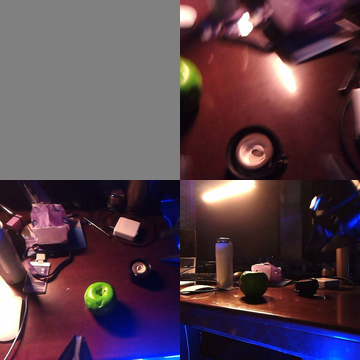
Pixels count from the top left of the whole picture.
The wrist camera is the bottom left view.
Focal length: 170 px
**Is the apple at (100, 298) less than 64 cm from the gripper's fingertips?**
Yep.

